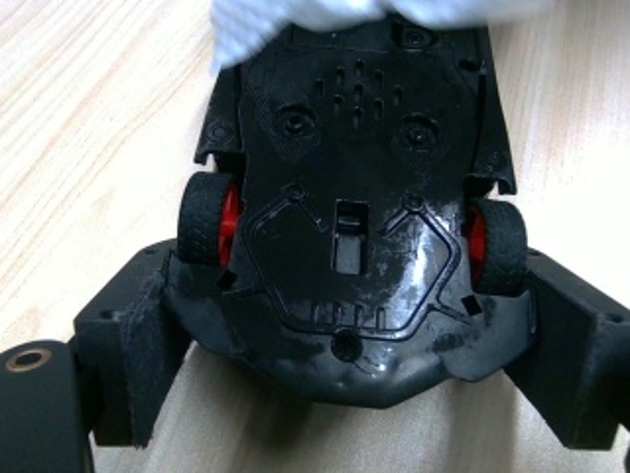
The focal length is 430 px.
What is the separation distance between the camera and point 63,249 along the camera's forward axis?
0.403 ft

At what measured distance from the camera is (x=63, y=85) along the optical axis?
15.5 centimetres

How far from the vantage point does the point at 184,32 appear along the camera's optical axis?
0.167 meters

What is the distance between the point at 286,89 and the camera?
8.8cm

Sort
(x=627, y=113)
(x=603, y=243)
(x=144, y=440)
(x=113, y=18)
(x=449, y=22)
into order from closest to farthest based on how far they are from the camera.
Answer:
1. (x=144, y=440)
2. (x=449, y=22)
3. (x=603, y=243)
4. (x=627, y=113)
5. (x=113, y=18)

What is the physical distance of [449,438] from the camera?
3.77 inches

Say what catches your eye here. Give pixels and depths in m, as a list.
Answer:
- black toy car (353,227): 0.078 m

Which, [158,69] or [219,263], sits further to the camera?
[158,69]

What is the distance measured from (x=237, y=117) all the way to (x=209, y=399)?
0.216ft

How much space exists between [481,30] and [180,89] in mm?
102

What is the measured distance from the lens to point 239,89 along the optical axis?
89 mm

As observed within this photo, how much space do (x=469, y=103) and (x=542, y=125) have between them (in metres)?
0.064

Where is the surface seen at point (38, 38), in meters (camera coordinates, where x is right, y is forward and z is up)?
(-0.114, 0.170, 0.081)

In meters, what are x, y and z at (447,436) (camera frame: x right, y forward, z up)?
(0.030, 0.096, -0.045)

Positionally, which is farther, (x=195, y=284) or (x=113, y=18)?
(x=113, y=18)

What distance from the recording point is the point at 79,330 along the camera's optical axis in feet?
0.199

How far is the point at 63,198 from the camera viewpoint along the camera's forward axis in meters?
0.132
